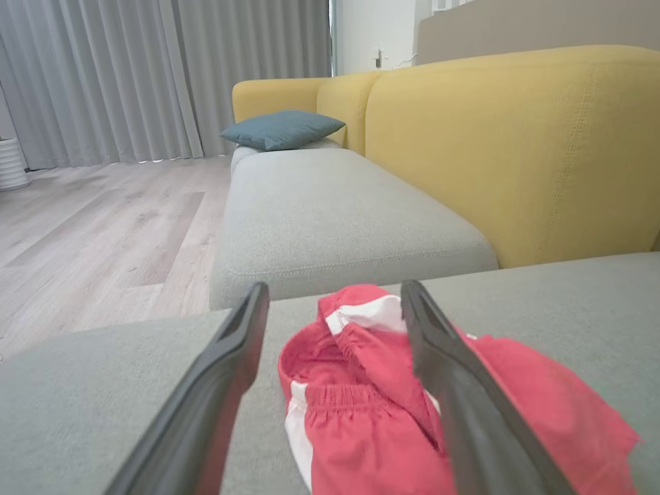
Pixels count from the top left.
### quick check: the spot at (198, 234) or the spot at (44, 322) closer to cam?
The spot at (44, 322)

### Of the spot at (274, 452) and the spot at (445, 233), which is a longer way from the camera?
The spot at (445, 233)

### How far do you reckon the spot at (220, 104) is from the spot at (445, 233)? No need to be exact. Spell it out.
Three hundred thirty-two centimetres

### Camera distance of the spot at (220, 104)? No need to be exact. Spell it out.
Three hundred thirty-eight centimetres

### What distance is the spot at (515, 344) from the camera at? No need to be exact. Spell it out.
Twenty-three centimetres

